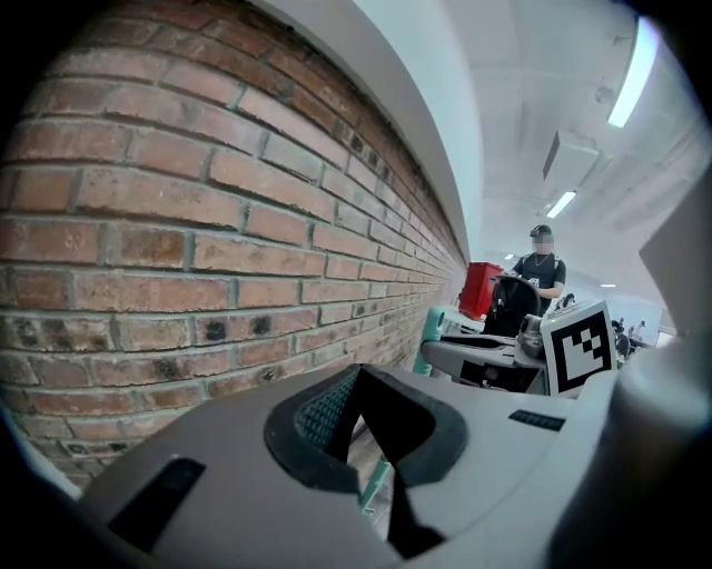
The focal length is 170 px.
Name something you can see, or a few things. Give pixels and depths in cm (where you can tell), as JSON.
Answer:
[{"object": "teal handle", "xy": [433, 332], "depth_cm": 18.4}, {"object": "person", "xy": [540, 267]}]

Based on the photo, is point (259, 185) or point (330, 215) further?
point (330, 215)

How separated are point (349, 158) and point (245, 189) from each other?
0.237 meters

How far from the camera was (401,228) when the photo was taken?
57.1cm

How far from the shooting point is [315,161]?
264 millimetres

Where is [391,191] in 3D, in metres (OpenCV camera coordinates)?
(0.101, -0.279, 0.469)

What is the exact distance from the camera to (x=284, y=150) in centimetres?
21.7

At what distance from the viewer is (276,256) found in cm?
26.2

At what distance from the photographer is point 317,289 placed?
35.0 centimetres

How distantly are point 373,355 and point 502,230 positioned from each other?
16.352 ft

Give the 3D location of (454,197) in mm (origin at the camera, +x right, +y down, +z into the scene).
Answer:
(425, -379, 634)

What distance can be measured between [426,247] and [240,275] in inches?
32.58

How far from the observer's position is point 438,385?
76 mm

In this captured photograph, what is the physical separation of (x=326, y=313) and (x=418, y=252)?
55.8 cm

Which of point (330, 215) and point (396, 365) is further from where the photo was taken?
point (396, 365)

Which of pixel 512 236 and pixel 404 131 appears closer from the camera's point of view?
pixel 404 131

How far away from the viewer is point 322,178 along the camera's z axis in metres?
0.287

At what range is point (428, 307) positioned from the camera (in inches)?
47.58
